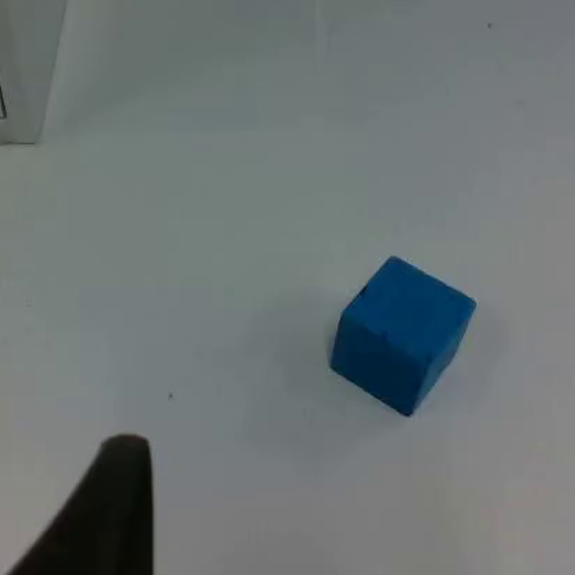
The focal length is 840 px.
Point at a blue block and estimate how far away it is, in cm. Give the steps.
Pixel: (402, 332)
Edge pixels: (363, 388), (434, 277)
Apparent size = √((434 - 363)² + (388 - 277)²) = 132 px
Physical size ≈ 6.8 cm
Depth = focal length × physical size / apparent size = 840 × 6.8 / 132 = 43.3 cm
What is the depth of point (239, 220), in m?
0.522
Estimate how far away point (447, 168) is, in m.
0.552
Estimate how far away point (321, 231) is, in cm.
51.6
